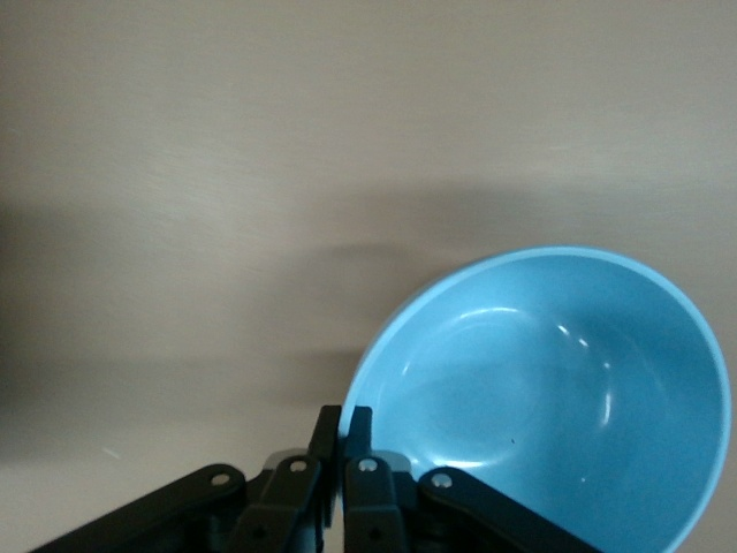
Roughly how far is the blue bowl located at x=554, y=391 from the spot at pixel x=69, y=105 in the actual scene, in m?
Roughly 0.248 meters.
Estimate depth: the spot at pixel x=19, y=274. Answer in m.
Around 0.211 meters.
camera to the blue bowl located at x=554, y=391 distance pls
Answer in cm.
Somewhere near 18.5 centimeters.
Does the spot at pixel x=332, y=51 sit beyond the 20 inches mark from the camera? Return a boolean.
false
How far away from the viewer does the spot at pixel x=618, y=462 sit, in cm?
Somewhere near 17.3 centimeters.
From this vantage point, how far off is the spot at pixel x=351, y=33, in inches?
Somewhere near 8.0 inches.
